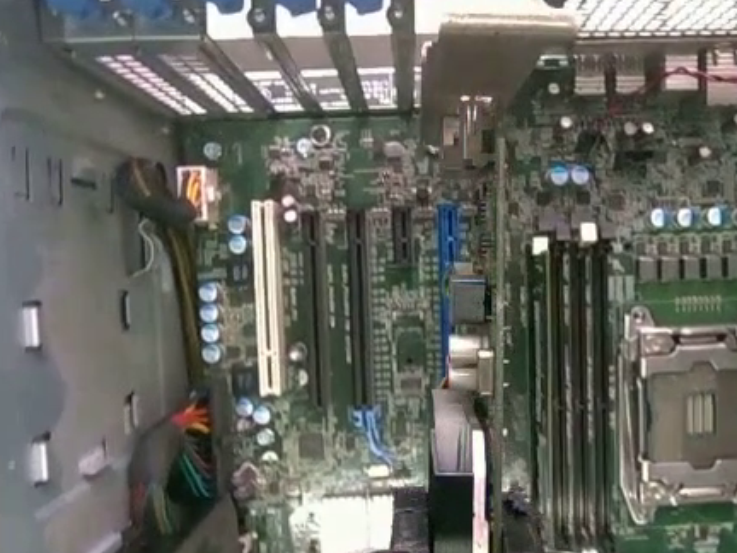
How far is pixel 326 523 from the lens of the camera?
31.0 cm

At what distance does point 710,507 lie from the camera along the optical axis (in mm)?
301

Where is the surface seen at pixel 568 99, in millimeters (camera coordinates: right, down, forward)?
(91, -80, 301)

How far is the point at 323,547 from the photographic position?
310 millimetres

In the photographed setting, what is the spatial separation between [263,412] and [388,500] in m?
0.070

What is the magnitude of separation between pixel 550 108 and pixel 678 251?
0.292 feet

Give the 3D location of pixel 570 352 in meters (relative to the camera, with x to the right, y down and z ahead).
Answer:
(0.094, 0.035, 0.303)

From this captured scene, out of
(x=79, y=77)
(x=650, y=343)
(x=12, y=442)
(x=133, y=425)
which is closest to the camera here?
(x=12, y=442)

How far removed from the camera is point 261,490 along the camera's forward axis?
0.314m

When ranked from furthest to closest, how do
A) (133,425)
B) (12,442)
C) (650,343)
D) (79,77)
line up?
(650,343), (133,425), (79,77), (12,442)

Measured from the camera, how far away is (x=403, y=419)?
310mm

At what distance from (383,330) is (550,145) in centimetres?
11.4

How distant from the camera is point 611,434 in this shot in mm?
302

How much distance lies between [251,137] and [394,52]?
0.357ft

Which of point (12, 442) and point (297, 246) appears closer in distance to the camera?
point (12, 442)

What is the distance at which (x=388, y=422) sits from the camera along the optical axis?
1.017 feet

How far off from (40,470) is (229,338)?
124 millimetres

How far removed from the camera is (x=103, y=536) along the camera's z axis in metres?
0.231

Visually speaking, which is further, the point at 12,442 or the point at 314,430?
the point at 314,430

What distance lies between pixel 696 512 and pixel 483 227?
6.68 inches

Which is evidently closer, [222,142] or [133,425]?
[133,425]

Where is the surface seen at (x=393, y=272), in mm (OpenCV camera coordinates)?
(12, -2, 310)

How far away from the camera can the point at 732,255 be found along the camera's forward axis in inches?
11.68
